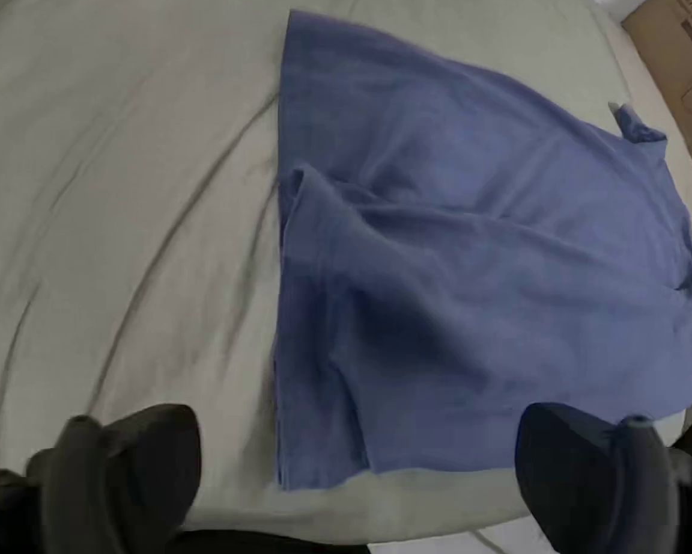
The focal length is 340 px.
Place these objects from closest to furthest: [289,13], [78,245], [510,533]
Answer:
[78,245]
[510,533]
[289,13]

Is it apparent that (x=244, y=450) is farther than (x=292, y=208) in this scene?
No

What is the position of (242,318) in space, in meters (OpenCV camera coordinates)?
(-0.051, 0.021, 0.162)

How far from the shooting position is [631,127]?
0.350 m

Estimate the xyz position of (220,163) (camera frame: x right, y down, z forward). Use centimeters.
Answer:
(-7.1, -6.3, 17.7)

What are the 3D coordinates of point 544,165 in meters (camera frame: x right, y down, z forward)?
(0.175, -0.097, 0.257)

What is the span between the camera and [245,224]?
0.567 feet

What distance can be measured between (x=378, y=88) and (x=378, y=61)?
0.031 meters

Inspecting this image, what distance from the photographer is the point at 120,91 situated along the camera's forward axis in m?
0.165

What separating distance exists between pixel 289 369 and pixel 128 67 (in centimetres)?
21.8

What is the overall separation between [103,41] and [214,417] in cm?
26.2

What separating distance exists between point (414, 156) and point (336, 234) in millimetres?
84

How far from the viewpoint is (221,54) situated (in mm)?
192

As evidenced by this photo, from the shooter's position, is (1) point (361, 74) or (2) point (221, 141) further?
(1) point (361, 74)

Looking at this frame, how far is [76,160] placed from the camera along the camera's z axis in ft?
0.490

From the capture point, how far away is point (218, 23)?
19.7 cm

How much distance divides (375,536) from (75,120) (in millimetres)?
299

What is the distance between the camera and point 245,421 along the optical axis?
151mm

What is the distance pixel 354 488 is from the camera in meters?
0.158

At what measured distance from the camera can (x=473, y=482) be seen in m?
0.178

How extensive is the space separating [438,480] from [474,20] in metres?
0.438

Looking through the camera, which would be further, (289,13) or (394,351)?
(289,13)

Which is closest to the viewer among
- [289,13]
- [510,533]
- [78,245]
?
[78,245]
